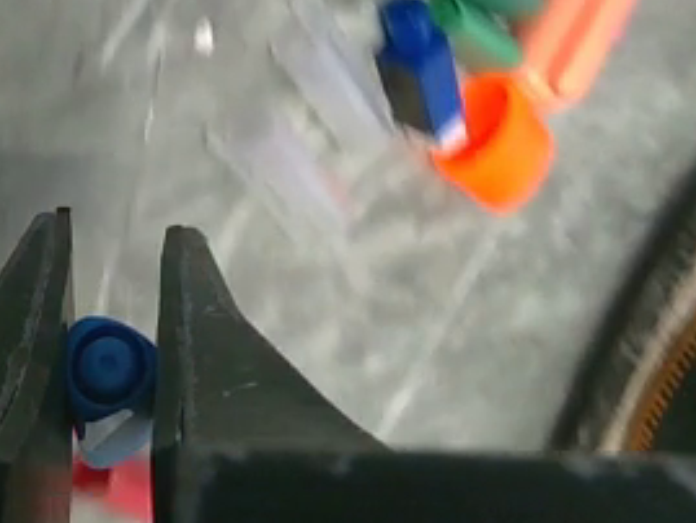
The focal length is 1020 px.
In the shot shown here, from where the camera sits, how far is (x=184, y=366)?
0.301 feet

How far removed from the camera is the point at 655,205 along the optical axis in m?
0.384

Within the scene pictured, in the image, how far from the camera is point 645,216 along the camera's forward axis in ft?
1.255

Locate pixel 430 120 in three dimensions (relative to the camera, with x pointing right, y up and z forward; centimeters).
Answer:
(1.8, 3.2, 22.9)

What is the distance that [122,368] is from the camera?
117mm

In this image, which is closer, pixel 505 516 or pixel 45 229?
pixel 505 516

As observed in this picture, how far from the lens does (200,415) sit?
0.081 metres

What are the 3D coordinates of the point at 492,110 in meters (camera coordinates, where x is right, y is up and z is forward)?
(0.034, 0.037, 0.252)

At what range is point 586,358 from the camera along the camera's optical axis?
0.398 m

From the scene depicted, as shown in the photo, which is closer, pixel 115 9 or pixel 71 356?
pixel 71 356

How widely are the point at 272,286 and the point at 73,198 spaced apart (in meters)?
0.067

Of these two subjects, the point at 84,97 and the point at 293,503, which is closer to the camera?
the point at 293,503

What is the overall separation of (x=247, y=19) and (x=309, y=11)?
0.055ft

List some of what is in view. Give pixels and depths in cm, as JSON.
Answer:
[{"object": "blue pen cap", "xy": [104, 356], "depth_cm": 11.6}]

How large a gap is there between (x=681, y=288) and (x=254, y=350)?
31.1cm

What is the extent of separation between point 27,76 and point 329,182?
0.292 ft

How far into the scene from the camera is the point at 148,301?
8.00 inches

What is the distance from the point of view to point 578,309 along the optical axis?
0.372 metres
